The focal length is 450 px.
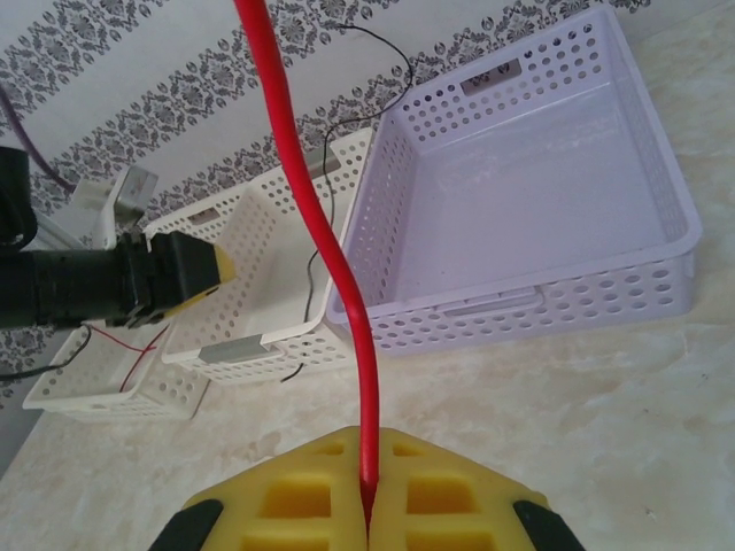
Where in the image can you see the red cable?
(333, 253)

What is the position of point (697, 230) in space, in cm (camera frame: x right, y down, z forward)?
(17.9, -2.7, 24.2)

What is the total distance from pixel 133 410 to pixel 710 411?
0.526m

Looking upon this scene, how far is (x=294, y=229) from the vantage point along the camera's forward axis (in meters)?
0.648

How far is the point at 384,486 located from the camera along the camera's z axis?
0.068m

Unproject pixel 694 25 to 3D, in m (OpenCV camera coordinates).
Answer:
(0.347, -0.271, 0.477)

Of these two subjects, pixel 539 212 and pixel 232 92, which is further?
pixel 232 92

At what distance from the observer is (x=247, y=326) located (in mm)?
557

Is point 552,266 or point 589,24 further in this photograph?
point 589,24

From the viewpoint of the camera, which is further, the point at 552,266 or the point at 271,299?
the point at 271,299

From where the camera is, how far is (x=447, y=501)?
0.240ft

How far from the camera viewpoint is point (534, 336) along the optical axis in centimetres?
34.6

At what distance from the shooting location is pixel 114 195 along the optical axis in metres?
0.366

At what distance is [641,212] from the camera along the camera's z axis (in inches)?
14.25

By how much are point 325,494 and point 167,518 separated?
0.446 m

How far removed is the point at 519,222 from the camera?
42.8cm

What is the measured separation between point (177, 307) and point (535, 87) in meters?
0.441

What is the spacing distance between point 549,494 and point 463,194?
317 mm
